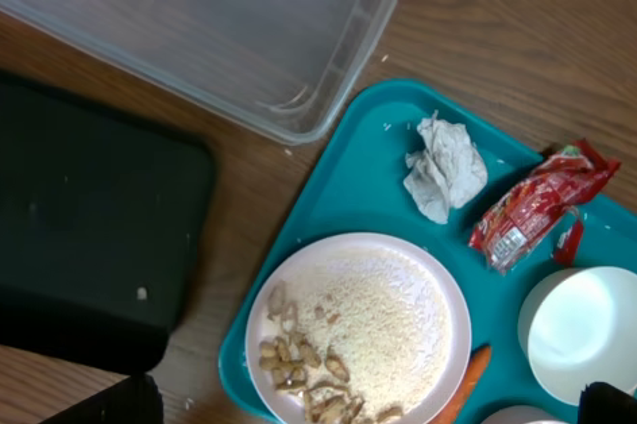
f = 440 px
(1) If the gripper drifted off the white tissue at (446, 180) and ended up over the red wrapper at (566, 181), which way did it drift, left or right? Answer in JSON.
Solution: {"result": "right"}
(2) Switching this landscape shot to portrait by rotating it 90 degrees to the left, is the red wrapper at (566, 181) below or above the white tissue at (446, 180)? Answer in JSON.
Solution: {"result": "above"}
